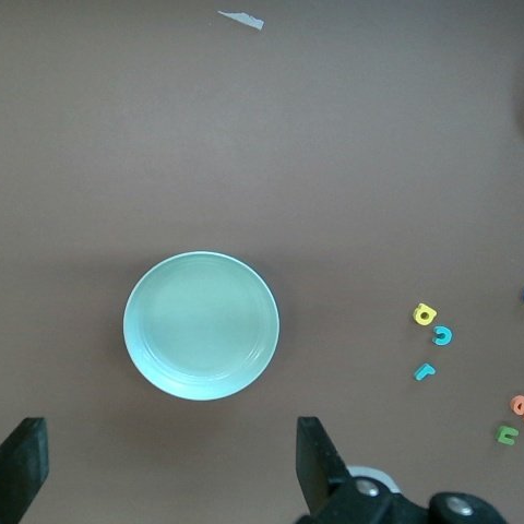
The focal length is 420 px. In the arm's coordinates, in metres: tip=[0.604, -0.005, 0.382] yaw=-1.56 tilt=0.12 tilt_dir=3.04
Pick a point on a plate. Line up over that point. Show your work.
Plate: pixel (200, 316)
Spot straight below the gripper: (195, 255)
Offset right in the image ≈ 0.004 m
Offset up in the image ≈ -0.084 m
Image right, in the arm's axes = (cos(yaw), sin(yaw)) = (cos(-1.56), sin(-1.56)) = (0.011, -1.000)
Image up, in the arm's axes = (-sin(yaw), cos(yaw)) = (1.000, 0.011)
Move = offset right × image right + offset up × image up = 0.004 × (0.011, -1.000) + (-0.084) × (1.000, 0.011) = (-0.084, -0.005) m
Goal = tip + move = (0.604, -0.005) + (-0.084, -0.005) = (0.520, -0.010) m
Distance to move = √((-0.084)² + (-0.005)²) = 0.084 m
Lined up to begin with (within 0.02 m)? 0.084 ≥ 0.02, so no
